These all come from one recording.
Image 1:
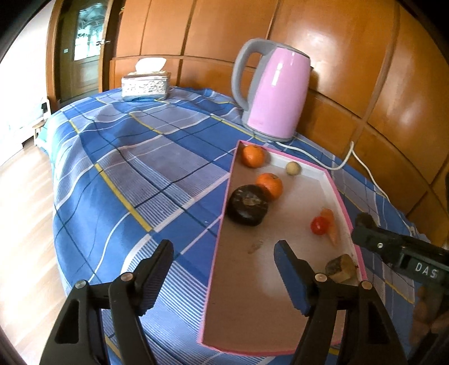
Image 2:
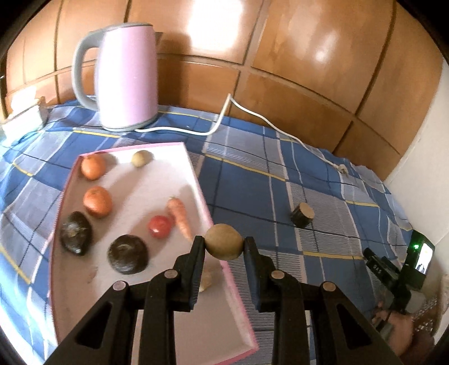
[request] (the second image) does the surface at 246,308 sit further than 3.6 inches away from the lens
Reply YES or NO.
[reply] YES.
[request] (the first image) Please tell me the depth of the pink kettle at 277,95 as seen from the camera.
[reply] 13 inches.
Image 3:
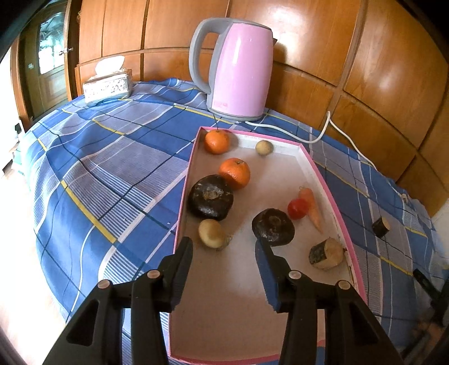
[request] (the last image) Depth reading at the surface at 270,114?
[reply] 17 inches.
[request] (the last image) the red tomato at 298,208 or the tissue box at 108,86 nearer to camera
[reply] The red tomato.
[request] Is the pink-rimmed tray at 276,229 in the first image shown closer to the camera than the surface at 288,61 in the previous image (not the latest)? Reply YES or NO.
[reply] YES.
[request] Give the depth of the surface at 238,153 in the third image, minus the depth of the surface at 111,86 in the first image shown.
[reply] -28 inches.
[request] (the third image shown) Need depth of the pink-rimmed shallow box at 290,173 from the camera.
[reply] 10 inches.
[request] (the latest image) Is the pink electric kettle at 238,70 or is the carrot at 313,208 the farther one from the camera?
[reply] The pink electric kettle.
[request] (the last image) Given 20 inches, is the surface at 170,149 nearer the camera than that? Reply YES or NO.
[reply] YES.
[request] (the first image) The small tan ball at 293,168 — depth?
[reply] 12 inches.
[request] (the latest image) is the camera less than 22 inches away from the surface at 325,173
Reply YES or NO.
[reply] YES.
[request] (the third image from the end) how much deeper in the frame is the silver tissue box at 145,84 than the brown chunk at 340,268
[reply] 12 inches.
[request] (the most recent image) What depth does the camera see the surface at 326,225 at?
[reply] 8 inches.
